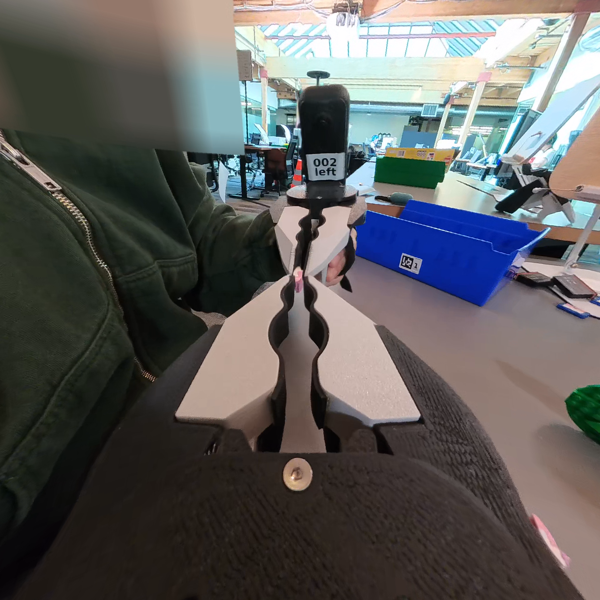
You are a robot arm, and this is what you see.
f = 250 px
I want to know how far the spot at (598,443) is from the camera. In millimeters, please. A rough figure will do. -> 221
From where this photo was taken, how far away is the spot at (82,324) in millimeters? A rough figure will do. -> 171
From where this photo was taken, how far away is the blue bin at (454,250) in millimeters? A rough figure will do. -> 400
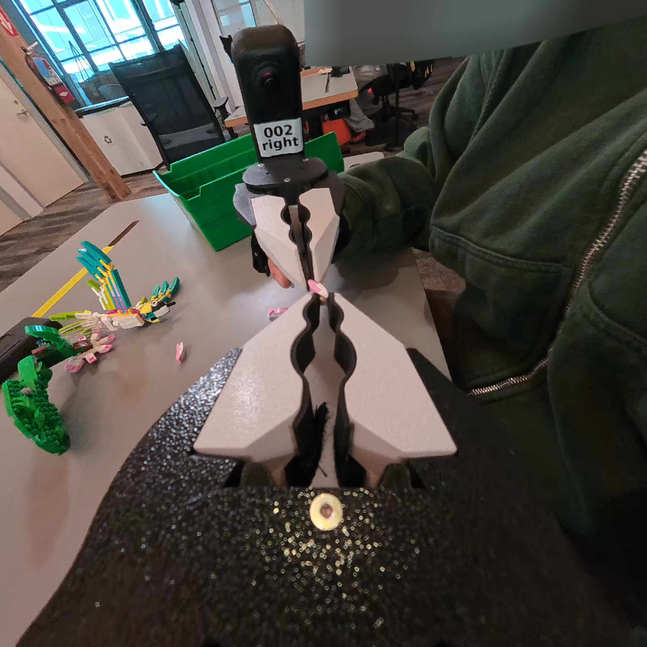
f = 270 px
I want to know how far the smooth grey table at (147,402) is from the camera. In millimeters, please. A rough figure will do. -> 280
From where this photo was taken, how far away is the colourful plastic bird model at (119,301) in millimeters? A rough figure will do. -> 336
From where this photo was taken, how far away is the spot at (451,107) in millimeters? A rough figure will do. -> 289
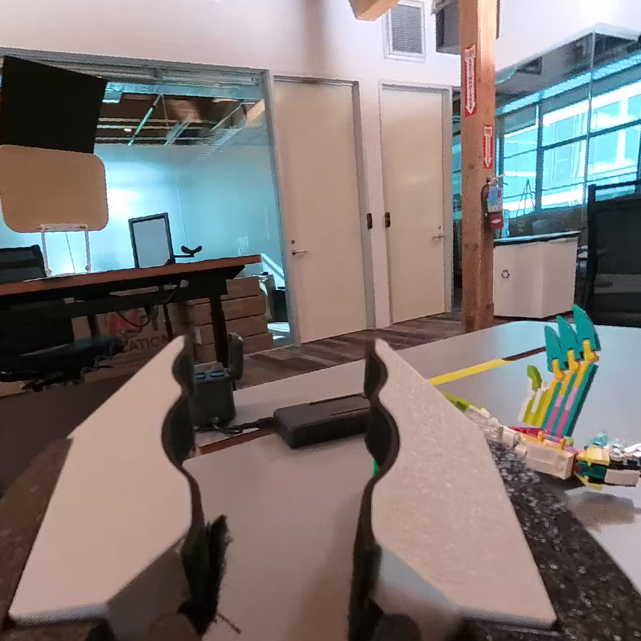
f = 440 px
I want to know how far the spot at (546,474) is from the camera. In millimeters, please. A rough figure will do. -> 309
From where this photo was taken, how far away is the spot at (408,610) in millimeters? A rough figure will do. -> 64
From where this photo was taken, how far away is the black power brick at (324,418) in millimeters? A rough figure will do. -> 389
